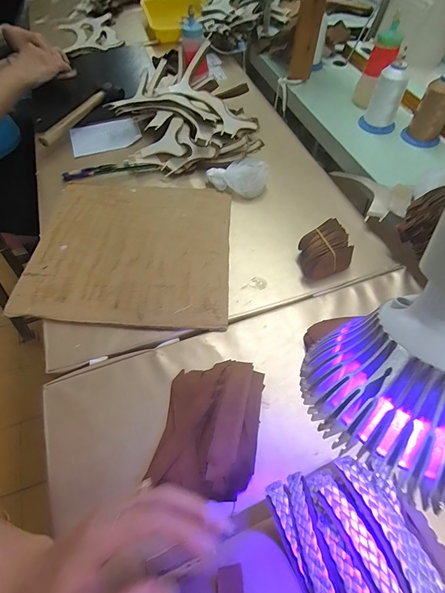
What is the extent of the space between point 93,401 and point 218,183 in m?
0.410

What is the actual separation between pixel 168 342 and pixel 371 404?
342mm

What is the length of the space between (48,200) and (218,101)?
37.6cm

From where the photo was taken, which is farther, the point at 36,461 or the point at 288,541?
the point at 36,461

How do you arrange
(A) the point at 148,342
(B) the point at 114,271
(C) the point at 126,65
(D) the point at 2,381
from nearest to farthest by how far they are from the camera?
(A) the point at 148,342 → (B) the point at 114,271 → (C) the point at 126,65 → (D) the point at 2,381

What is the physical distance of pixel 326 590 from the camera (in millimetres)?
208

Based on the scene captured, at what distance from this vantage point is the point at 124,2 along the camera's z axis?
93.9cm

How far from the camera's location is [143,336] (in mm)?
453

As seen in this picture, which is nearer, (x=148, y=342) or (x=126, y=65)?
(x=148, y=342)

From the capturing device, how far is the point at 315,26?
2.133ft

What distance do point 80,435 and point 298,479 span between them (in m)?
0.235

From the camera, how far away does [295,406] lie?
0.393 m

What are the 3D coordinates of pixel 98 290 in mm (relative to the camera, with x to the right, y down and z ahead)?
(-178, -9, 484)

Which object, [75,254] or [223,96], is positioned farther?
[223,96]

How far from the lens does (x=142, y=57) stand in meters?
0.801

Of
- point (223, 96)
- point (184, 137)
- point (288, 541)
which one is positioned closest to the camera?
point (288, 541)

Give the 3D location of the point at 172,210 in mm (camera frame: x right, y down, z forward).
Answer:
(-86, -147, 578)

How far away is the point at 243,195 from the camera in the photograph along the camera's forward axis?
1.931 feet

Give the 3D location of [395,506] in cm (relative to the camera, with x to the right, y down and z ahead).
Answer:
(12.1, 14.7, 23.7)

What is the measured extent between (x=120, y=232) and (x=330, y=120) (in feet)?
2.046

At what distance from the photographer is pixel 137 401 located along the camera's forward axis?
1.294 feet

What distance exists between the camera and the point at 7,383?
111.7cm

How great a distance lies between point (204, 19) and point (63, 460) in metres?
0.936
